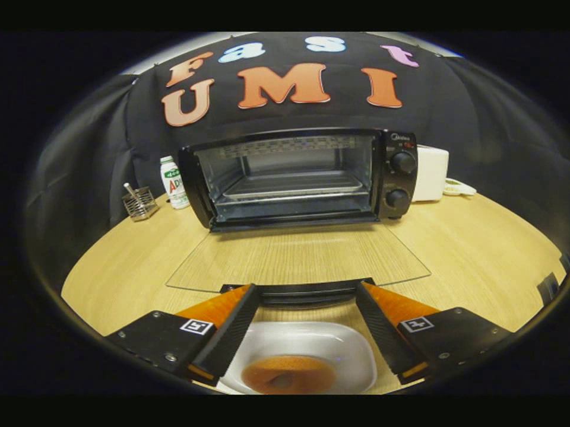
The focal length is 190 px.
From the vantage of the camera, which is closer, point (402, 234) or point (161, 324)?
point (161, 324)

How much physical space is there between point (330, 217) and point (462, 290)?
0.713 ft

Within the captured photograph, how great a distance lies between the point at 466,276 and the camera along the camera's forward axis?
14.0 cm

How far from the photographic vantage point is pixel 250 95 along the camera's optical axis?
65.4cm

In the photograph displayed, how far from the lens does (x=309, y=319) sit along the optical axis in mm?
152

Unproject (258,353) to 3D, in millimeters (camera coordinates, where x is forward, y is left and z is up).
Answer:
(120, 27, -134)

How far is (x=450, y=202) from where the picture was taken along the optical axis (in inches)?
12.36

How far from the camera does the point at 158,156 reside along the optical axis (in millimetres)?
832

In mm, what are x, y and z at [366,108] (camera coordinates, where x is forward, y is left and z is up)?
(623, -308, 491)

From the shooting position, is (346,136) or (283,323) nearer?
(283,323)

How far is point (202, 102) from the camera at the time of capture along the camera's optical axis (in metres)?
0.678

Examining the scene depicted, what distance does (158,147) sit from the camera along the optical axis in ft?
2.650

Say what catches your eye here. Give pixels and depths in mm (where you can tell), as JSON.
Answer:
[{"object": "toaster oven", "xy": [302, 178], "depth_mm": 363}, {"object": "wooden table", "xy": [487, 249]}, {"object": "white dish", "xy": [338, 350], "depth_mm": 114}, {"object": "small bottle", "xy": [174, 184], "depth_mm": 475}, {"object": "wire holder", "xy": [139, 203]}, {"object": "dropped-down glass door", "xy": [296, 258]}]

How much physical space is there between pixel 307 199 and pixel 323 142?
9.8 centimetres

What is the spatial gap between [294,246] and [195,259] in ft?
0.504

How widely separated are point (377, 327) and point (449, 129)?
3.214ft

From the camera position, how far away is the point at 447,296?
5.05 inches

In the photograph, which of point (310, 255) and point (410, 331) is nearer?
point (410, 331)
